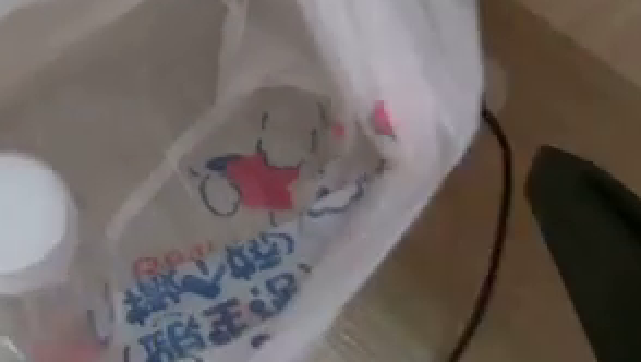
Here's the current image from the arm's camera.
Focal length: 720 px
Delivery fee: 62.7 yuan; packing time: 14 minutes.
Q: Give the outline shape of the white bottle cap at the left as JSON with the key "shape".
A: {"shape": "round"}
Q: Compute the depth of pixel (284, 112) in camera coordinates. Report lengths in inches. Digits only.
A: 17.8
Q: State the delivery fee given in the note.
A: 62.7 yuan
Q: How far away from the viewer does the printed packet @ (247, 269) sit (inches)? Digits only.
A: 15.8
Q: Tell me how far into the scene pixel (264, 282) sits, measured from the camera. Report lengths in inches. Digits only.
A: 15.6
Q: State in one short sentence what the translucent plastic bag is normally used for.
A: It is normally used for carrying or holding items.
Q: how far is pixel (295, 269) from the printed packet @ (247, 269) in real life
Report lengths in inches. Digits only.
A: 1.1
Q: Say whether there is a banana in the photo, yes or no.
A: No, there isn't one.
